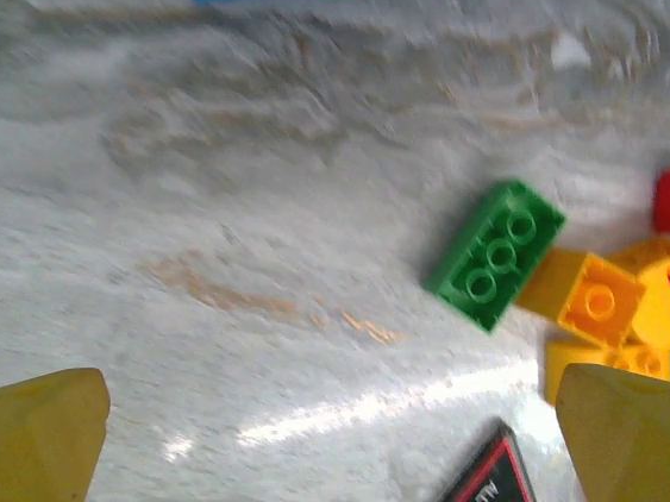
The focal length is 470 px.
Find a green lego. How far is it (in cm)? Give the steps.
Position in the image: (498, 253)
Endpoints: (455, 308), (536, 193)
Span in the image = √((536 − 455)² + (308 − 193)²) = 141 px
True span ≈ 6.3 cm
Distance = focal length × true span ÷ span in the image = 470 × 6.3 ÷ 141 = 21.0 cm
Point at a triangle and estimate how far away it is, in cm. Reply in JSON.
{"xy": [489, 472], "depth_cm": 22.2}
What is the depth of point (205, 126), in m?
0.209
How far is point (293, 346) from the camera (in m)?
0.215
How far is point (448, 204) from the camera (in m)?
0.224
